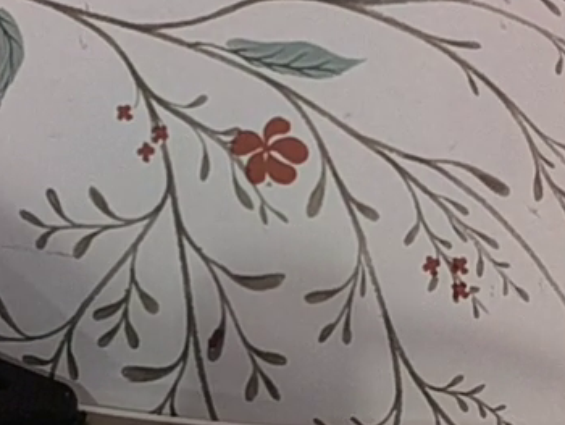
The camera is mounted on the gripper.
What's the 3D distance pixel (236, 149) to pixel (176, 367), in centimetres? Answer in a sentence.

Pixel (176, 367) lies at a distance from pixel (236, 149) of about 5.0 centimeters.

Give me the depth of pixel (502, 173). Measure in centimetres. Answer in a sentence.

Pixel (502, 173) lies at roughly 11.6 centimeters from the camera.

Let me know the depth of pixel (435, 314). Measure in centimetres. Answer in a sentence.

The distance between the lens and pixel (435, 314) is 11.6 centimeters.

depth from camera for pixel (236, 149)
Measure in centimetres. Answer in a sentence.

The distance between the lens and pixel (236, 149) is 11.8 centimeters.

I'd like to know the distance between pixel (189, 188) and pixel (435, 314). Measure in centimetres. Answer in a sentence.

The vector from pixel (189, 188) to pixel (435, 314) has a length of 6.0 centimeters.

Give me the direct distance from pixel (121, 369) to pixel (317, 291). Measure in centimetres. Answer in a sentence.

The estimated distance from pixel (317, 291) to pixel (121, 369) is 4.8 centimeters.

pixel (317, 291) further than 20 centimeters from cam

No

